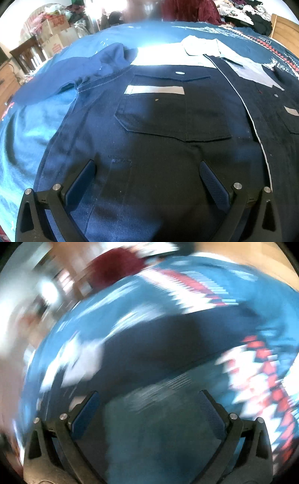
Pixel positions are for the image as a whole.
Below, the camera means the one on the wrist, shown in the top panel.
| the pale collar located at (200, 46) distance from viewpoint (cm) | 29.5 |
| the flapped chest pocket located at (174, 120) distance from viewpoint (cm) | 13.7 |
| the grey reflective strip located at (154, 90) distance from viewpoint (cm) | 17.5 |
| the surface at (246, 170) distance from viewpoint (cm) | 9.2 |
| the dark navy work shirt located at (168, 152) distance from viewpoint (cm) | 11.3 |
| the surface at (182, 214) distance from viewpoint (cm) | 7.2 |
